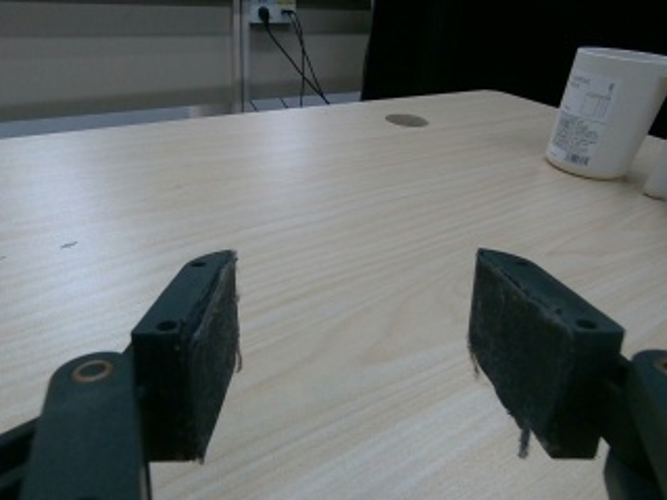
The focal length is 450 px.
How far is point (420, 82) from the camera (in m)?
1.437
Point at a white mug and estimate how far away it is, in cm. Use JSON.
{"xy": [620, 80], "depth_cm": 35.0}
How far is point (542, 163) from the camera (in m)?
0.429
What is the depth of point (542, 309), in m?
0.076
